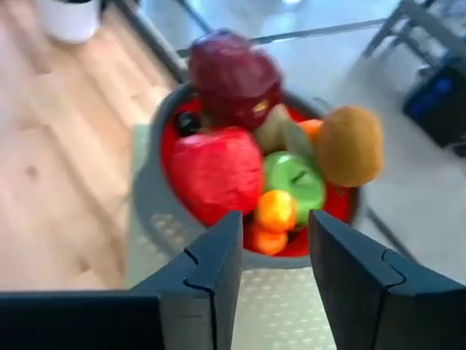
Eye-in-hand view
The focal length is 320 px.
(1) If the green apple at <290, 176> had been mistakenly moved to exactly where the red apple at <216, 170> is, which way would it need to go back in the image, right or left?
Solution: Right.
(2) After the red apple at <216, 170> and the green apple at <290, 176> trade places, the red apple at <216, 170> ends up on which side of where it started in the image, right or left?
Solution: Right.
